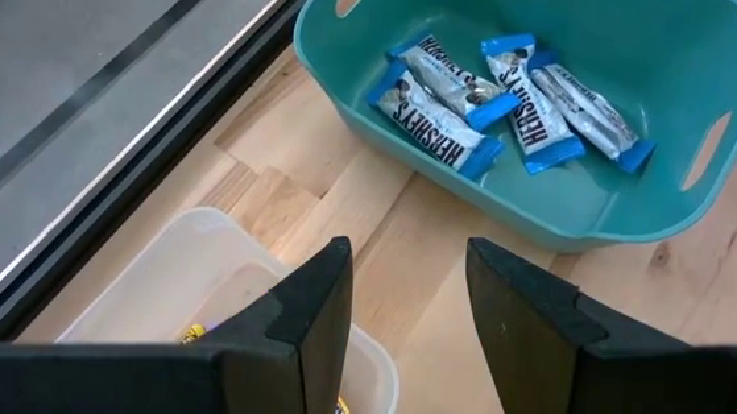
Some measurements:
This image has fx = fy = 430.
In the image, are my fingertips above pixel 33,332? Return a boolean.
true
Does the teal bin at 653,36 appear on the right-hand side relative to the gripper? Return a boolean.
true
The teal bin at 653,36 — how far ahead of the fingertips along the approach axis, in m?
0.151
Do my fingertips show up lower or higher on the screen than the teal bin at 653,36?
lower
